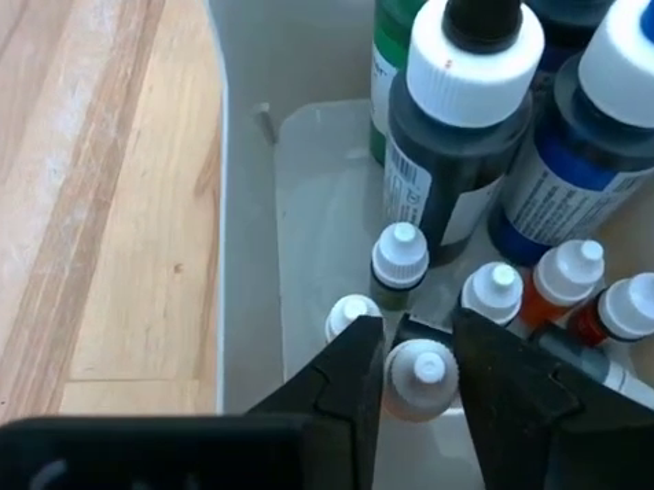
Q1. Ranking the objects by how close they appear to the image's bottom edge, closest first, does the white cap located at <463, 83> rank above the small white-capped bottle located at <421, 390>?
A1. No.

Q2. Ranking the objects by how close they appear to the image's bottom edge, closest first, does the white cap located at <463, 83> rank above the small white-capped bottle located at <421, 390>?
A2. No.

